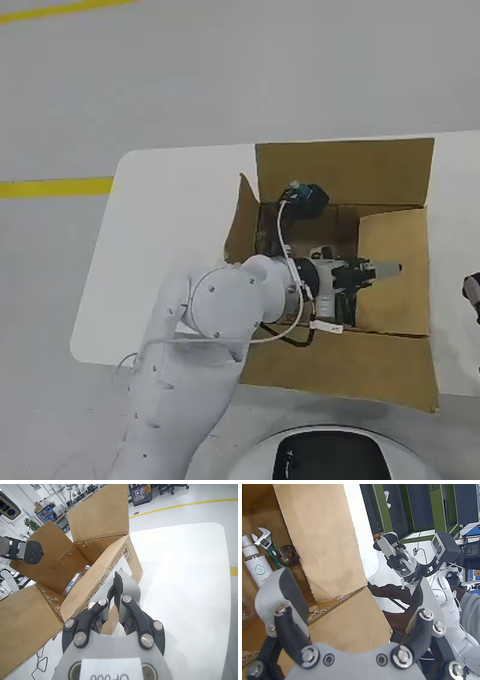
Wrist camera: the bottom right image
Query: distance the wrench at (263,538) and the round metal disc at (287,555)
Report lengths in m. Just the number.
Result: 0.060
Query: Which one is more in the foreground, the round metal disc at (287,555) or the spray bottle at (255,562)?
Result: spray bottle
Query: Now find how far the spray bottle at (255,562) is from the spot at (388,518). Report lengths in m. Just the number.
Result: 0.805
